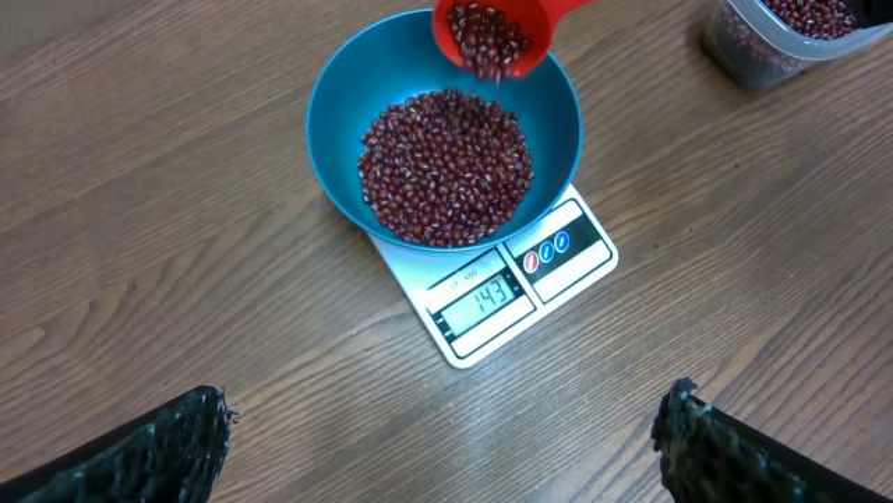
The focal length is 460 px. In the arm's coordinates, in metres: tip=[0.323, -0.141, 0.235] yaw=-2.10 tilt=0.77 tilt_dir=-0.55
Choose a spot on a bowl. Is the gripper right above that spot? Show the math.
Bowl: pixel (335, 113)
Spot straight below the gripper: (438, 405)
Gap right in the image ≈ -0.072 m
Gap up in the image ≈ 0.184 m
Image right, in the arm's axes = (cos(yaw), sin(yaw)) = (cos(-2.10), sin(-2.10)) = (-0.505, -0.863)
Image up, in the arm's axes = (-sin(yaw), cos(yaw)) = (0.863, -0.505)
Move = gap right × image right + gap up × image up = -0.072 × (-0.505, -0.863) + 0.184 × (0.863, -0.505) = (0.195, -0.031) m
Target = tip + move = (0.323, -0.141) + (0.195, -0.031) = (0.518, -0.172) m
Length of the move = √(0.195² + (-0.031)²) = 0.197 m
Lined up (within 0.02 m)? 0.197 ≥ 0.02, so no
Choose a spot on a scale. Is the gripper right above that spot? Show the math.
Scale: pixel (567, 259)
Spot straight below the gripper: (438, 405)
Gap right in the image ≈ 0.095 m
Gap up in the image ≈ 0.104 m
Image right, in the arm's axes = (cos(yaw), sin(yaw)) = (cos(-2.10), sin(-2.10)) = (-0.505, -0.863)
Image up, in the arm's axes = (-sin(yaw), cos(yaw)) = (0.863, -0.505)
Move = gap right × image right + gap up × image up = 0.095 × (-0.505, -0.863) + 0.104 × (0.863, -0.505) = (0.042, -0.135) m
Target = tip + move = (0.323, -0.141) + (0.042, -0.135) = (0.365, -0.276) m
Length of the move = √(0.042² + (-0.135)²) = 0.141 m
Lined up (within 0.02 m)? 0.141 ≥ 0.02, so no
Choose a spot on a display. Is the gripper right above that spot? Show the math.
Display: pixel (480, 296)
Spot straight below the gripper: (438, 405)
Gap right in the image ≈ 0.030 m
Gap up in the image ≈ 0.075 m
Image right, in the arm's axes = (cos(yaw), sin(yaw)) = (cos(-2.10), sin(-2.10)) = (-0.505, -0.863)
Image up, in the arm's axes = (-sin(yaw), cos(yaw)) = (0.863, -0.505)
Move = gap right × image right + gap up × image up = 0.030 × (-0.505, -0.863) + 0.075 × (0.863, -0.505) = (0.050, -0.064) m
Target = tip + move = (0.323, -0.141) + (0.050, -0.064) = (0.373, -0.205) m
Length of the move = √(0.050² + (-0.064)²) = 0.081 m
Lined up (within 0.02 m)? 0.081 ≥ 0.02, so no
